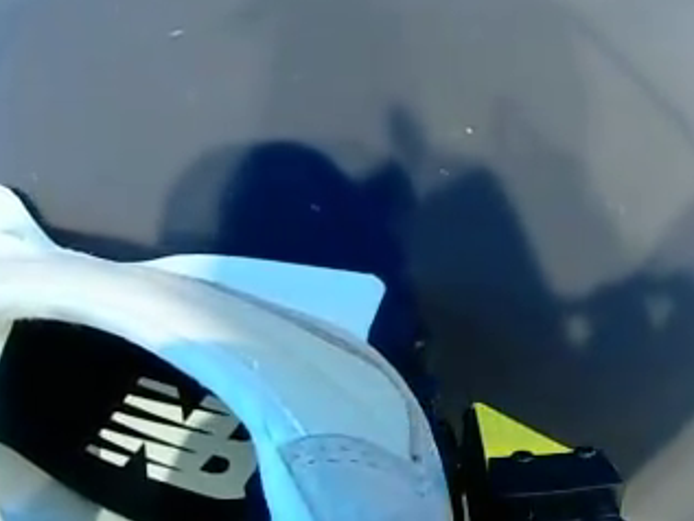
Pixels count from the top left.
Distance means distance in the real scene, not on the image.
- How far is it from pixel x=327, y=167 over to pixel x=570, y=121?
- Close to 9.9 cm.
- Give the depth of pixel x=364, y=215 relative to the camera.
- Roughly 16.2 cm.
- Find the distance between pixel x=491, y=274 and the camera.
- Its depth is about 16.5 cm.
- Camera distance of pixel x=616, y=3?
- 16.3 cm or so.
